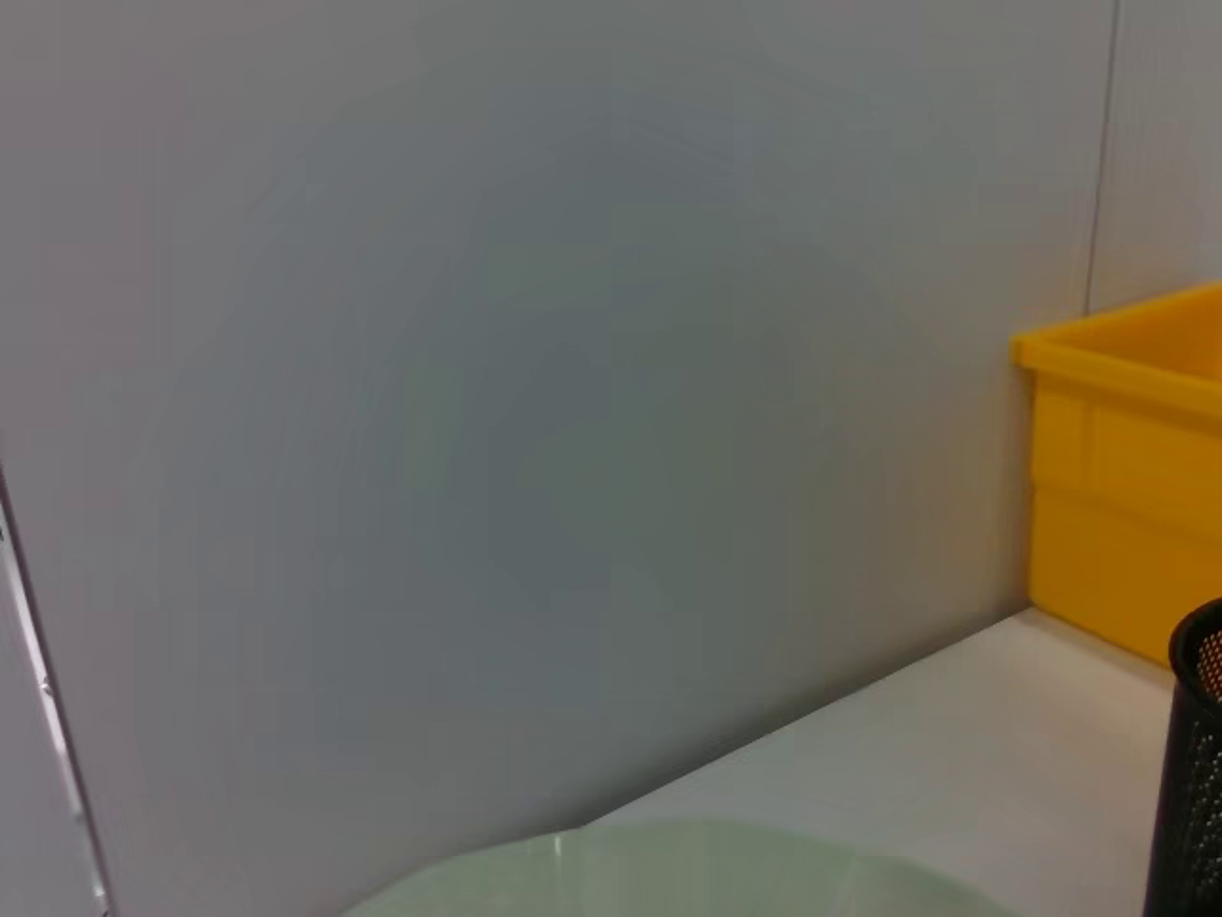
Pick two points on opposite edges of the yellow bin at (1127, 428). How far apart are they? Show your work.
Real size ≈ 13.3 cm
Edges: (1117, 310), (1117, 642)
Size in the image = 642 - 310 = 332 px
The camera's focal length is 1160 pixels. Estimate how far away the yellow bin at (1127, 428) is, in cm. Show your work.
Distance from the camera = focal length · real size / size in the image = 1160 · 13.3 / 332 = 46.5 cm
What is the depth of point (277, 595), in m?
0.309
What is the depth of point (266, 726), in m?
0.318
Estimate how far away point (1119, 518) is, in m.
0.441
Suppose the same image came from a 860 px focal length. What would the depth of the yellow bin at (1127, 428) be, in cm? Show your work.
Distance from the camera = focal length · real size / size in the image = 860 · 13.3 / 332 = 34.5 cm
